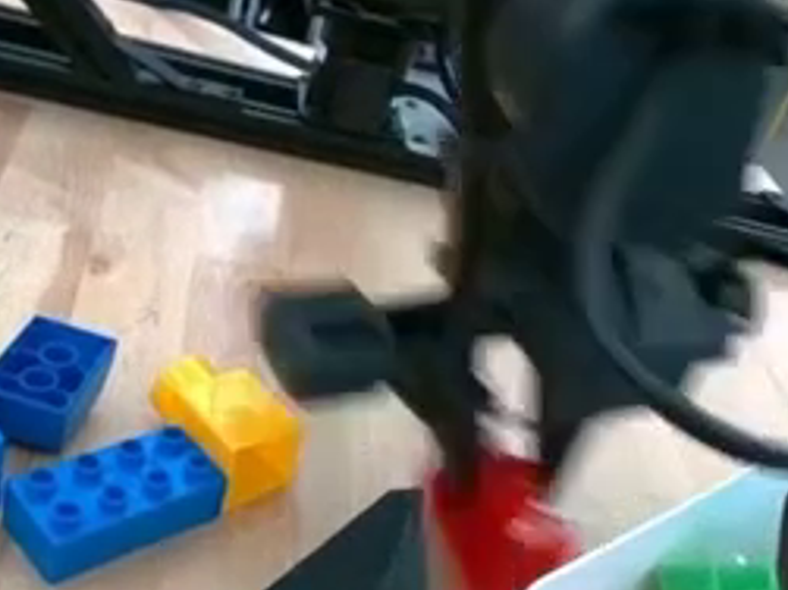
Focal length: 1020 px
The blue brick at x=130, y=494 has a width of 3.5cm.
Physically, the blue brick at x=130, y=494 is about 6.5cm in length.
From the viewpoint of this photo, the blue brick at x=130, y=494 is 33.2cm away.
